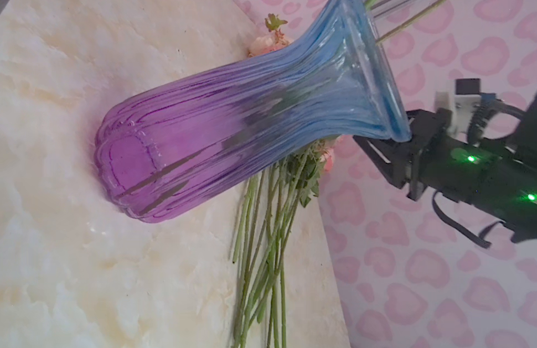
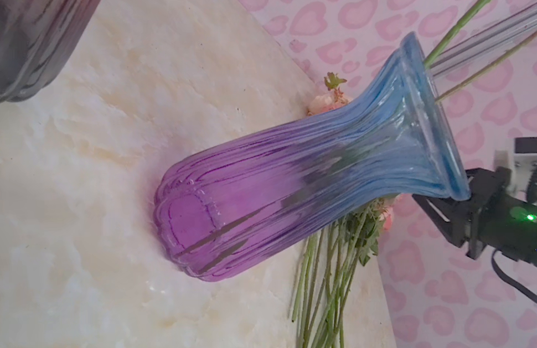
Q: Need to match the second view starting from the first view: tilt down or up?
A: Up.
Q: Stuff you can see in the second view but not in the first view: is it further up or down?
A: Up.
